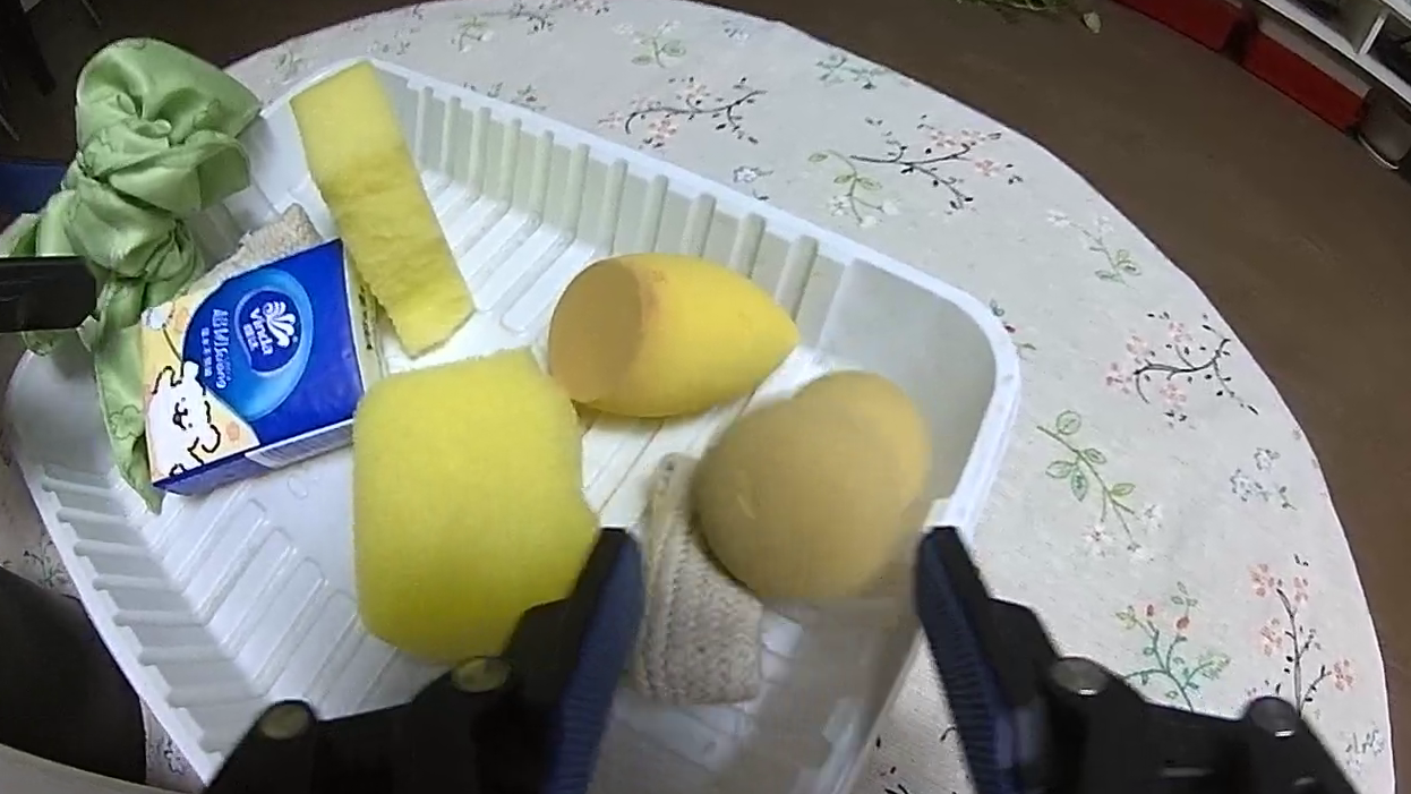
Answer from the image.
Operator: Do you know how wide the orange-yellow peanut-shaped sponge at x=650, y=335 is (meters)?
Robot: 0.037 meters
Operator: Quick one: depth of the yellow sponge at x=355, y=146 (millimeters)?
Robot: 139 millimeters
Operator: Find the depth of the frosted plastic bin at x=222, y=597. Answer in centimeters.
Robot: 13.5 centimeters
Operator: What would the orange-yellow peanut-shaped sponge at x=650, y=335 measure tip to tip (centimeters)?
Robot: 6.2 centimeters
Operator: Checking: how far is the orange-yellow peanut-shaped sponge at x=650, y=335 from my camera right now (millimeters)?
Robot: 151 millimeters
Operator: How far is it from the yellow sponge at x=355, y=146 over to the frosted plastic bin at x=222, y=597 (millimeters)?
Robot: 124 millimeters
